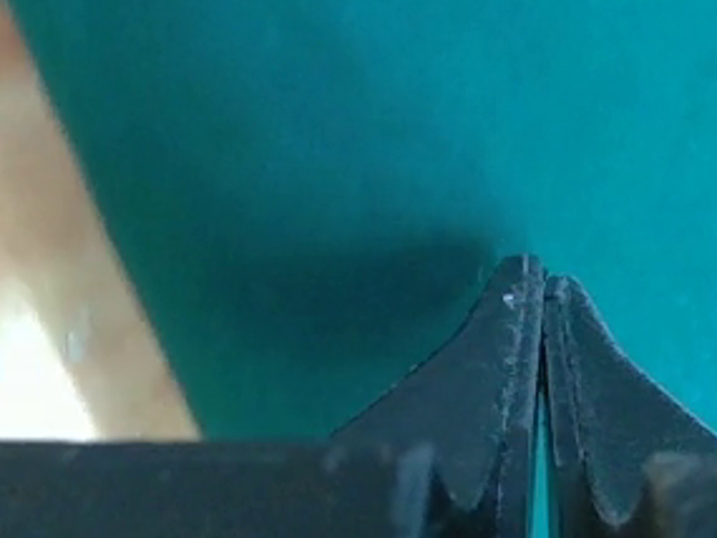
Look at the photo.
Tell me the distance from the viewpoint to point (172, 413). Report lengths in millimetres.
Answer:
189
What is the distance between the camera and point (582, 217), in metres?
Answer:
0.200
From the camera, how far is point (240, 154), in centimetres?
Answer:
17.3
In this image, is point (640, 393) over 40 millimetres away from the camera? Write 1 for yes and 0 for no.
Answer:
1
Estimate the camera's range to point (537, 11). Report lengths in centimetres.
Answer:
18.5
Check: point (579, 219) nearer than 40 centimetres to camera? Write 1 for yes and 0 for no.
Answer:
1
